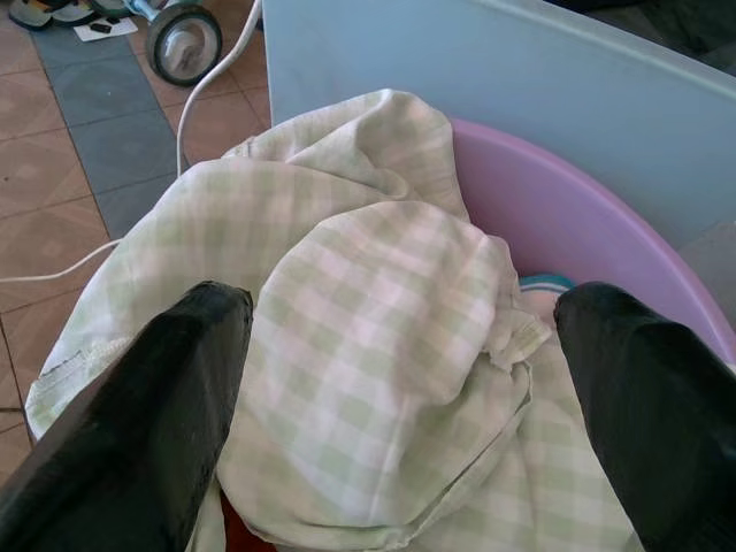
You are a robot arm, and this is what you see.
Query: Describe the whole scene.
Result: A gripper is held over a crumpled pale cloth piled in a purple tub. A light blue panel stands behind the tub, and a tiled floor with white cord, a small wheel and some footwear is visible at the upper left.
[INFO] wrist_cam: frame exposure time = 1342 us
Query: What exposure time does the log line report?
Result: 1342 us
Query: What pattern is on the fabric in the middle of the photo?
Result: Pale green and white checks
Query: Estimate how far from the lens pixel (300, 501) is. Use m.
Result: Approx. 0.193 metres.
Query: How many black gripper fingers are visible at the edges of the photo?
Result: There are two black gripper fingers.
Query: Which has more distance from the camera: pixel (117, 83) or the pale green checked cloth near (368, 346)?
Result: Pixel (117, 83).
